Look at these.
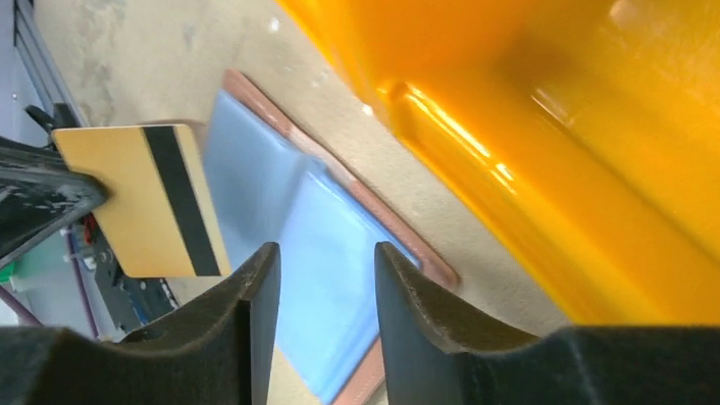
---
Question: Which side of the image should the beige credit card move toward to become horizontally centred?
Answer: right

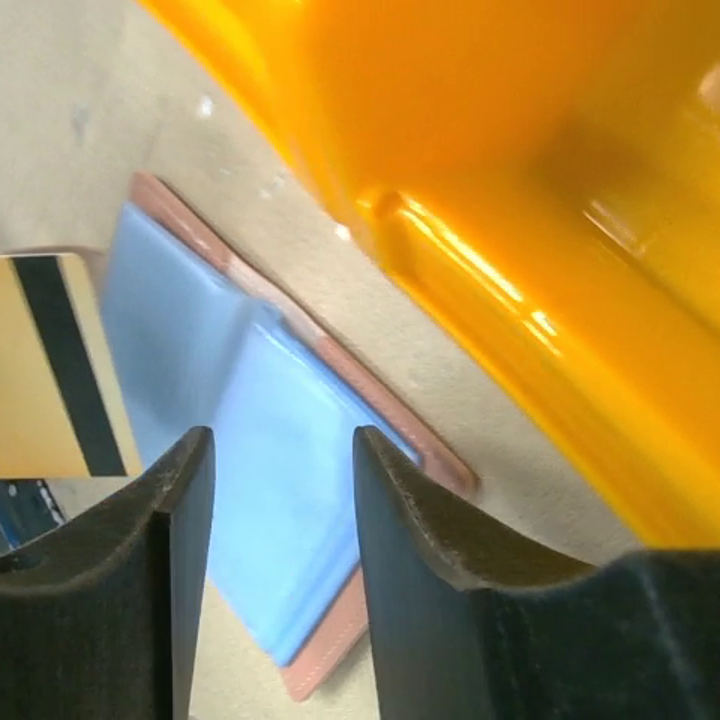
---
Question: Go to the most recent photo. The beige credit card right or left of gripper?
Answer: left

